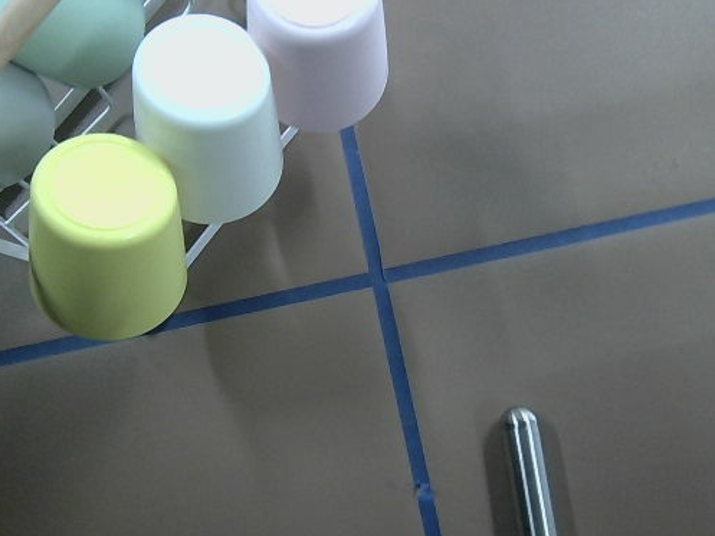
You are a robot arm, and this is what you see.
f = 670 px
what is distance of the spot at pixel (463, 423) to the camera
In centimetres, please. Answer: Maybe 41.0 cm.
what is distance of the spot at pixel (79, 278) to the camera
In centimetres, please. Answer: The spot at pixel (79, 278) sits about 29.1 cm away.
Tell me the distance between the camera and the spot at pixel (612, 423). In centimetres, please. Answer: It's roughly 40.6 cm from the lens.
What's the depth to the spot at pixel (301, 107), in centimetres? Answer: The spot at pixel (301, 107) sits about 33.5 cm away.
